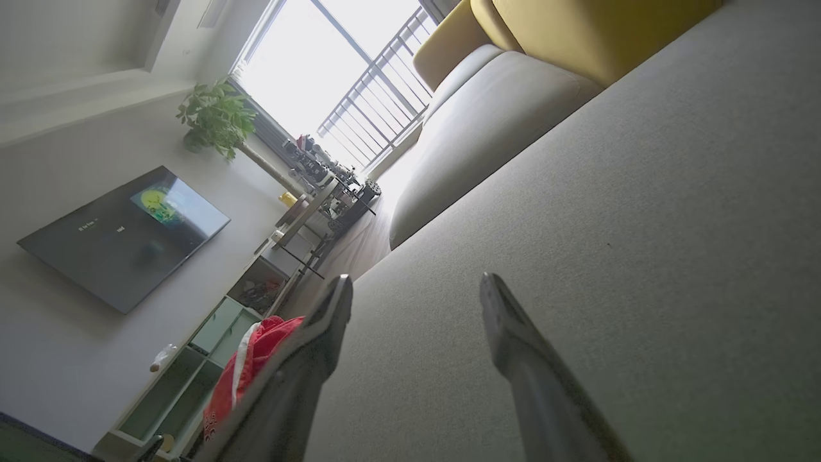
Question: If you spun the picture half a turn, which of the plant or the wall screen would sit higher in the frame? Format: JSON
Answer: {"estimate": "the wall screen"}

Question: Which side of the image centre has room free of the plant, right or left? Format: JSON
Answer: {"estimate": "right"}

Question: Which of the plant or the wall screen sits with a smaller gap to the image's lower border? Format: JSON
Answer: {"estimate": "the wall screen"}

